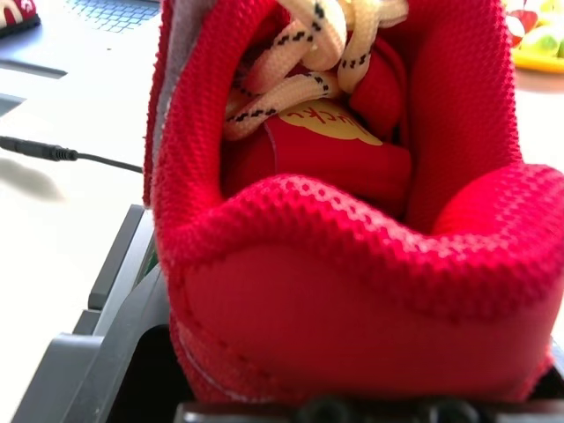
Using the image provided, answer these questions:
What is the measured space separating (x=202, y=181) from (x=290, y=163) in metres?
0.02

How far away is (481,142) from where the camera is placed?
61 mm

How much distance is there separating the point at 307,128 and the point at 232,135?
1.4 centimetres

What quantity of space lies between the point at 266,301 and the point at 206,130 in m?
0.03

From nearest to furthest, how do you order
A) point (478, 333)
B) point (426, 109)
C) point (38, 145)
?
1. point (478, 333)
2. point (426, 109)
3. point (38, 145)

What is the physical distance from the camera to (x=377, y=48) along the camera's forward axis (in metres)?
0.07

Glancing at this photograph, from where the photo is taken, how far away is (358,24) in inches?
2.45

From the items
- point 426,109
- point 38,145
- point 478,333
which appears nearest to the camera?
point 478,333

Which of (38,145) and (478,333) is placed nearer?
(478,333)

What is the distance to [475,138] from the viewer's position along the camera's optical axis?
0.201ft

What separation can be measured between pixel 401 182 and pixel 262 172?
2.9cm

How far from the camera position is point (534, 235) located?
0.159 ft

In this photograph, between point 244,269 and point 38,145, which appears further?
point 38,145

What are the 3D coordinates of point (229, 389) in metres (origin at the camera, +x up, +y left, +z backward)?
(-0.030, 0.009, -0.059)

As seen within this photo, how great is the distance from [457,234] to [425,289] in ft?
0.04

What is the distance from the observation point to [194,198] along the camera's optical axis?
0.188 feet

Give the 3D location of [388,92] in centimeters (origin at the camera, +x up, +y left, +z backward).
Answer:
(2.4, -2.1, -6.9)

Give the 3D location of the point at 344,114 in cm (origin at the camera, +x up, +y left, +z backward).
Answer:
(2.0, -1.3, -7.2)

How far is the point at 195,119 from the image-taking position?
5.5cm

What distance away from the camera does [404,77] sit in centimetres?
6.9

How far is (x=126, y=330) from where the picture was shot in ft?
0.21

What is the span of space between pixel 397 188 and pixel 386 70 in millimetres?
24

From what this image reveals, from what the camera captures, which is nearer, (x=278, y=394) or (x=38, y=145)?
(x=278, y=394)
